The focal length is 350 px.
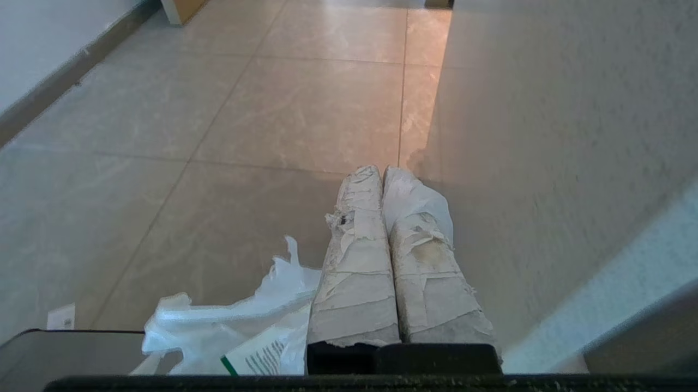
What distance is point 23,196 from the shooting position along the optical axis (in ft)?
3.206

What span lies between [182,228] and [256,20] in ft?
3.976

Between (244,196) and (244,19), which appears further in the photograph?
(244,19)

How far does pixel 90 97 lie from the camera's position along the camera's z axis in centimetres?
128.8

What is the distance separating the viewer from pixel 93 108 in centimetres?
124.4

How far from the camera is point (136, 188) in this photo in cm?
99.9

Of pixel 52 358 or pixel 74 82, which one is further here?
pixel 74 82

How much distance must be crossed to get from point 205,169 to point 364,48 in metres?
0.874

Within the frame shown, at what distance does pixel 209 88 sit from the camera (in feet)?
4.325

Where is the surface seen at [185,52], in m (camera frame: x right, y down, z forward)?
(-0.707, -0.617, 1.495)

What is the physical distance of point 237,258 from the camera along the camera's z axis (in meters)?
0.851

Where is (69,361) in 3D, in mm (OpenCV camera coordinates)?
(-350, 206, 433)

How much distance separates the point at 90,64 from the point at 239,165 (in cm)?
90.5

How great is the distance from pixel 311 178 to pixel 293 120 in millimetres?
282

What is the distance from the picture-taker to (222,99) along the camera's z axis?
1.271m

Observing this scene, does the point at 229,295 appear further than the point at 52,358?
Yes

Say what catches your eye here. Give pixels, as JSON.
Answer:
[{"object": "white trash bag", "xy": [239, 332]}]

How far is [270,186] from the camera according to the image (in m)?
1.002
